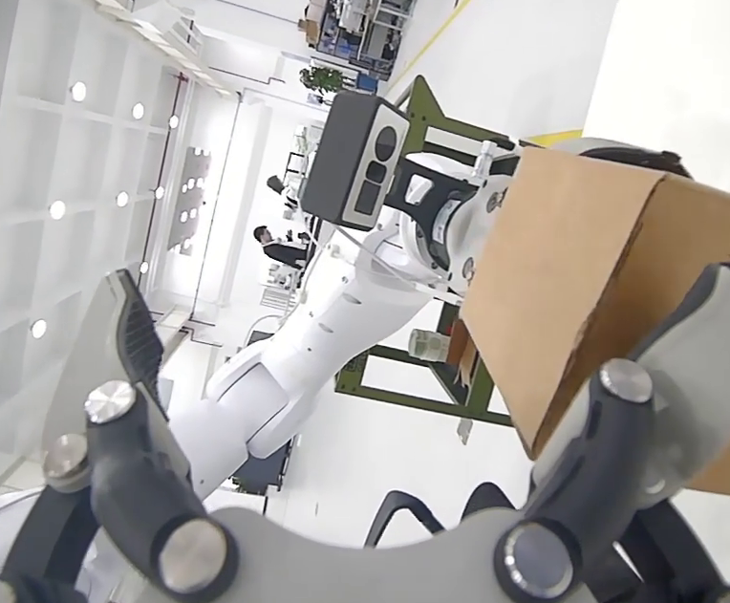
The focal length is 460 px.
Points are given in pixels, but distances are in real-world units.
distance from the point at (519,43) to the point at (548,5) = 0.245 metres
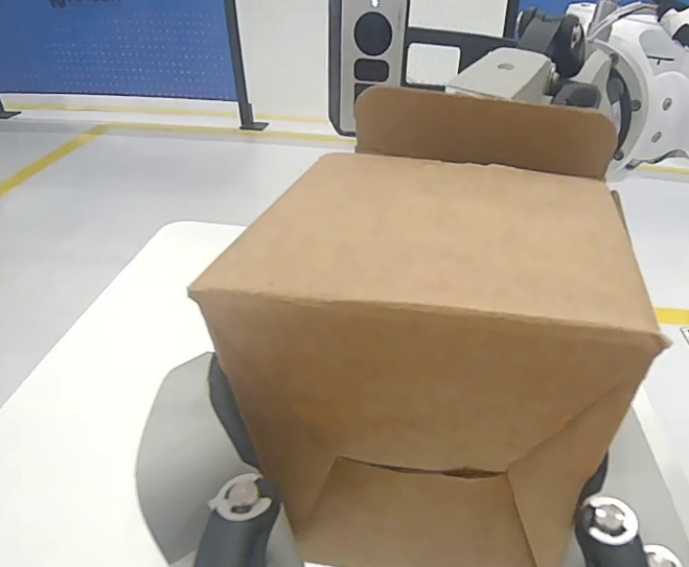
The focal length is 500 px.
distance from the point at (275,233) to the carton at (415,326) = 0.036 metres
